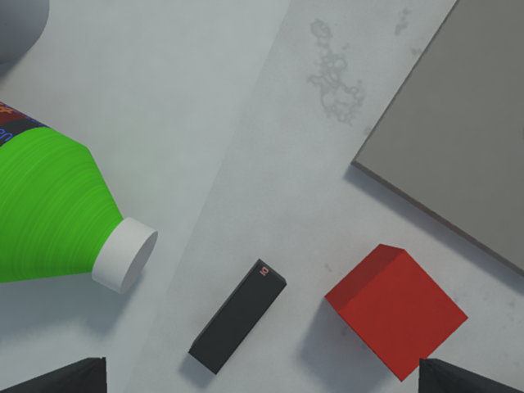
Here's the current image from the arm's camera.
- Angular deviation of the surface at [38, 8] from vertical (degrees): 0°
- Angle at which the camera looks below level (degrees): 88°
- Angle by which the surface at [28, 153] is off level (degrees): 43°
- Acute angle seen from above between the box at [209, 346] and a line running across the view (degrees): 52°
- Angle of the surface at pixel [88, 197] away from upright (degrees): 31°
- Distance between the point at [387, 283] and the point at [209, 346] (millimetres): 84 millimeters
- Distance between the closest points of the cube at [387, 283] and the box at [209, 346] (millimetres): 21 millimeters
